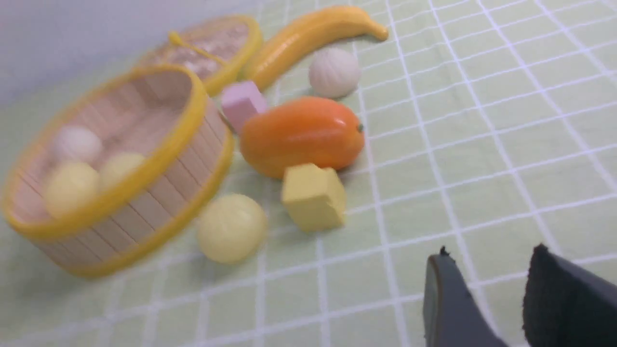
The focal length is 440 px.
- Which is nearest the camera out of the spot at (476, 216) and the spot at (215, 179)?
- the spot at (476, 216)
- How far away does the spot at (45, 211) sit from the point where this was shot? I need it in mm.
- 456 millimeters
- Report the depth value at the spot at (467, 278). I need it in mm.
- 257 millimeters
